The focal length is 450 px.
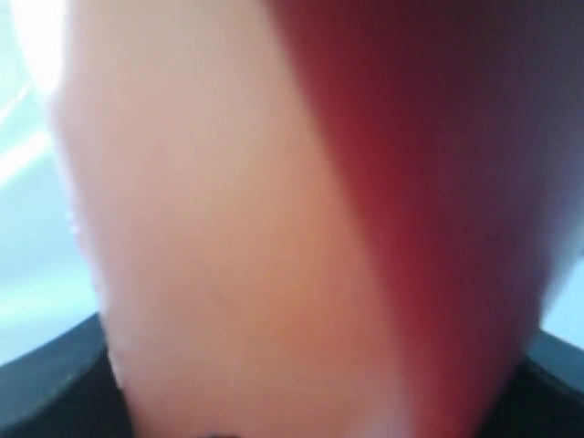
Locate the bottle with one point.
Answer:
(301,220)

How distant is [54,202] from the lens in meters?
0.458
